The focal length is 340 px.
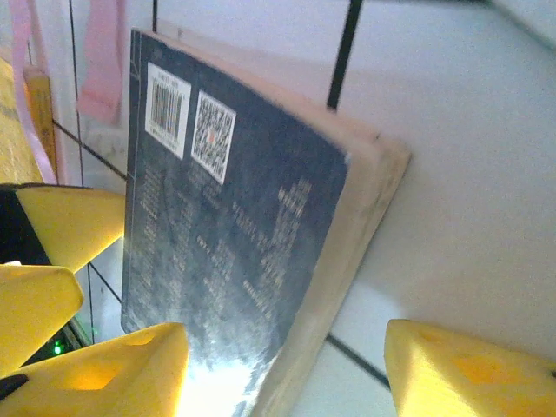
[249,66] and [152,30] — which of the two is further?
[152,30]

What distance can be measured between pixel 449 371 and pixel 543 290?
2.8 cm

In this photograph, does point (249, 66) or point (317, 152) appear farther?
point (249, 66)

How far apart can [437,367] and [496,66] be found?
0.06 m

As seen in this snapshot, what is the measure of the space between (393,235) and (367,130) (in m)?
0.03

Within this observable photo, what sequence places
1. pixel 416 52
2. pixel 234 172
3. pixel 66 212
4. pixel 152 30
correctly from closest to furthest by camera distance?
pixel 416 52 → pixel 234 172 → pixel 152 30 → pixel 66 212

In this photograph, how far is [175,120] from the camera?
0.424 ft

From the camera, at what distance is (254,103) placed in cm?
9.8

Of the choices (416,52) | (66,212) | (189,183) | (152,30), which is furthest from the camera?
(66,212)

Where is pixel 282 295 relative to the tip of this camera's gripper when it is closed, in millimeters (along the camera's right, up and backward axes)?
(-1, 9, -11)

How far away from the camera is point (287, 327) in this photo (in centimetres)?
10.6

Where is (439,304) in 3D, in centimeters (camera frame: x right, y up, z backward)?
(4.1, -2.3, -8.6)

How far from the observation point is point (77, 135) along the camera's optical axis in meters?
0.24

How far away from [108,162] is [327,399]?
18.3cm

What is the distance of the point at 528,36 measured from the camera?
6.4 centimetres

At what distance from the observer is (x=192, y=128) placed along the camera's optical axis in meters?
0.12

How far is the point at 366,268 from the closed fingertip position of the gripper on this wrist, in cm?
3.0

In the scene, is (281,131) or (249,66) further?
(249,66)

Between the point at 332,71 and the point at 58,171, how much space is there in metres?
0.28

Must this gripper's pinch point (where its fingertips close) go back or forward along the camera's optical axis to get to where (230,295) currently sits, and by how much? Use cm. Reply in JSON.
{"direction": "forward", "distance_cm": 3.0}

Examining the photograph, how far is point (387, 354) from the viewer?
0.09 m

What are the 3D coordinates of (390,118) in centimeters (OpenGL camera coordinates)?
(2.8, 2.3, -8.6)

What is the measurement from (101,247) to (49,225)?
2.9 cm

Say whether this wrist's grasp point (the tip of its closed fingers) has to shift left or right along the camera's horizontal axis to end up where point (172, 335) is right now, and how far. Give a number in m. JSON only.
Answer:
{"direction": "left", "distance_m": 0.028}

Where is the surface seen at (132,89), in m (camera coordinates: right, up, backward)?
(-0.064, 0.054, -0.149)

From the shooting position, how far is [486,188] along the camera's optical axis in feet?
0.24

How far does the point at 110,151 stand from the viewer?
0.21m
